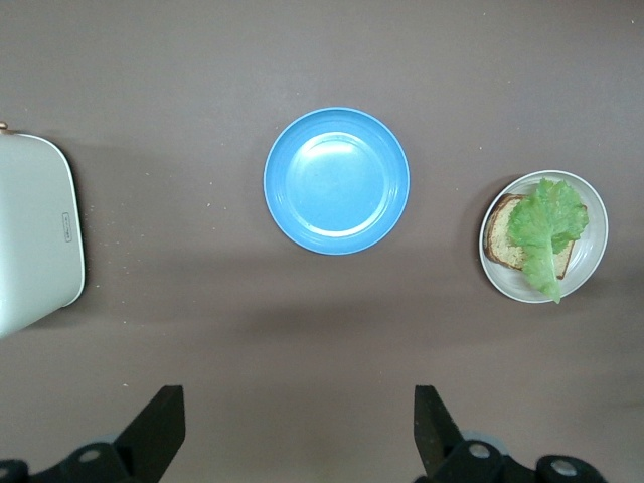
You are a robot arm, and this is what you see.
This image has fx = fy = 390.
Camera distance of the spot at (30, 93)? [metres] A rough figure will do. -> 0.50 metres
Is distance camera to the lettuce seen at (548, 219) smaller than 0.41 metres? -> No
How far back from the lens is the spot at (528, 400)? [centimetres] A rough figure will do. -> 65 centimetres
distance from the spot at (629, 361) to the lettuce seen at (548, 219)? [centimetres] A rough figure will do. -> 32 centimetres
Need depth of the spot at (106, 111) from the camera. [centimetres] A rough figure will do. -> 51 centimetres
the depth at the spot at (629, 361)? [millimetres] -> 649 millimetres
